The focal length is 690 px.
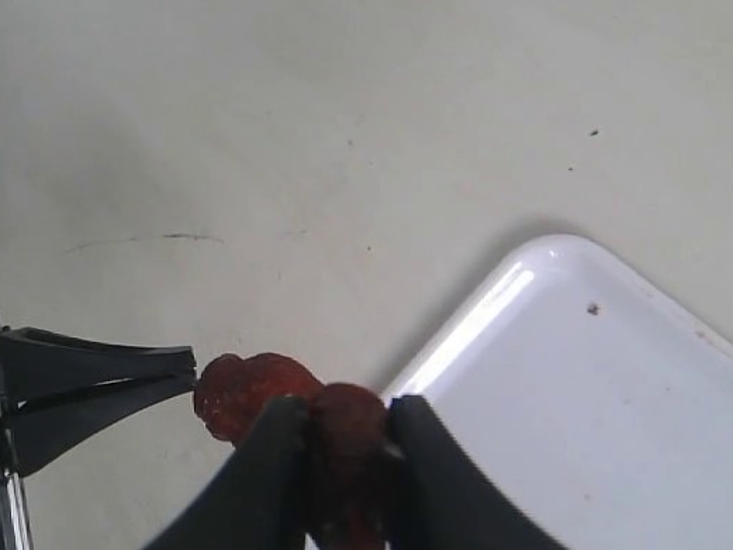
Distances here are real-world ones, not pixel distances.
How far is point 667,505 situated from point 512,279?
107 millimetres

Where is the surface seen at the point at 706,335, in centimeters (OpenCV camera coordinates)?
(12.6, 2.2, 26.5)

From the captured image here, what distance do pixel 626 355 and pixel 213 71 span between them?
14.38 inches

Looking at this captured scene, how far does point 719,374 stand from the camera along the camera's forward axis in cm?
26.2

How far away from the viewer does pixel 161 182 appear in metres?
0.508

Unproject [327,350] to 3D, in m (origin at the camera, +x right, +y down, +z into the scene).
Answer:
(-0.021, 0.041, 0.374)

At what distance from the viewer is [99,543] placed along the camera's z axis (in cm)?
43.2

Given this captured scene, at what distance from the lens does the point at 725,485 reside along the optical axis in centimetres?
25.4

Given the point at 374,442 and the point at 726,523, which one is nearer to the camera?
the point at 374,442

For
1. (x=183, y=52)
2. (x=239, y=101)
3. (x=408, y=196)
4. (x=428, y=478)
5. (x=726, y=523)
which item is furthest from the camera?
(x=183, y=52)

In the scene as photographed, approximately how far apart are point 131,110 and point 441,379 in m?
0.376

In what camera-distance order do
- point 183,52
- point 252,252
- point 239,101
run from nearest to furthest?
point 252,252
point 239,101
point 183,52

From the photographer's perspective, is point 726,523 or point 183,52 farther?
point 183,52

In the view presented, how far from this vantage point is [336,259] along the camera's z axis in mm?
388

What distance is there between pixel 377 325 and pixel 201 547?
287 millimetres

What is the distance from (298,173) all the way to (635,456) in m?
0.249

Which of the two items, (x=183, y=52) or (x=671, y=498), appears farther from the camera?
(x=183, y=52)

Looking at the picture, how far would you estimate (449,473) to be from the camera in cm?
9.1

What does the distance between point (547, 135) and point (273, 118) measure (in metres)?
0.195

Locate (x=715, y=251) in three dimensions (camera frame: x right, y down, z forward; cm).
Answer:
(13.7, -1.0, 28.0)

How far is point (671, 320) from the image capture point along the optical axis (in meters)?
0.274

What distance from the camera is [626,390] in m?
0.280

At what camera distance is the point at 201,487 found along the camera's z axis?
15.58 inches
